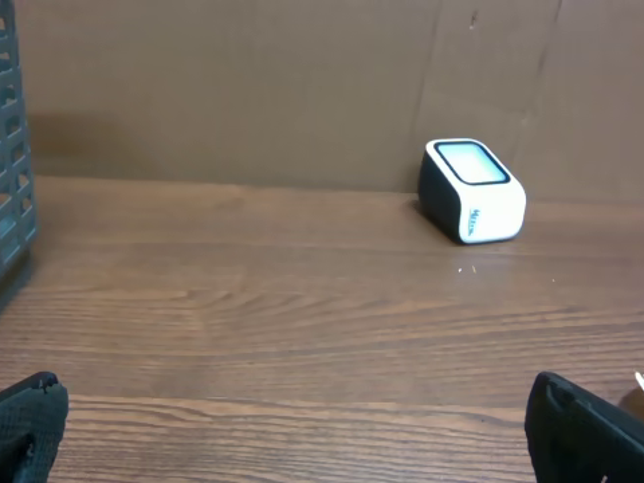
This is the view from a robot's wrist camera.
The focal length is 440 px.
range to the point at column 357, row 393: 12.2 in.
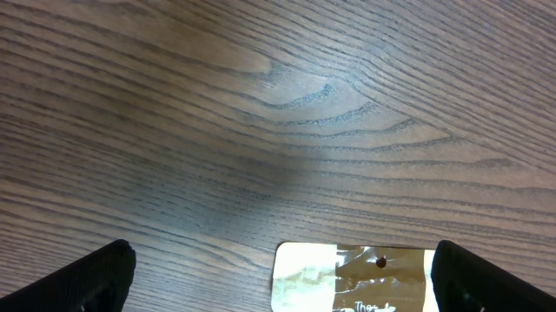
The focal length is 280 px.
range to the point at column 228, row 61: 6.5 in.
